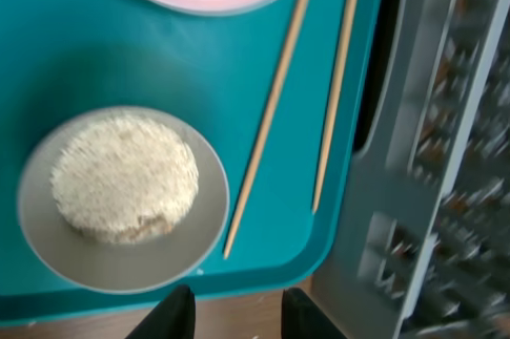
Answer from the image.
Is the horizontal gap from the teal tray at (x=29, y=58) to the left edge bigger than half the image width?
1: no
2: yes
-> 1
Is more or less of the grey-green bowl at (x=123, y=269) found on the photo's right half than on its left half?
1: more
2: less
-> 2
